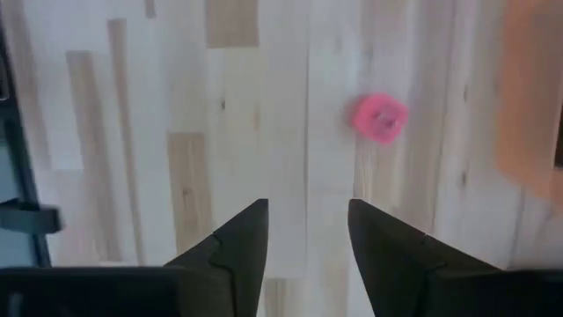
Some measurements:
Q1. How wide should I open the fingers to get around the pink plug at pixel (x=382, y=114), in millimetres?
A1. It measures about 38 mm.

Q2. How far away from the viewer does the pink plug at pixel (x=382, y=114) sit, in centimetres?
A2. It's about 21.9 cm away.

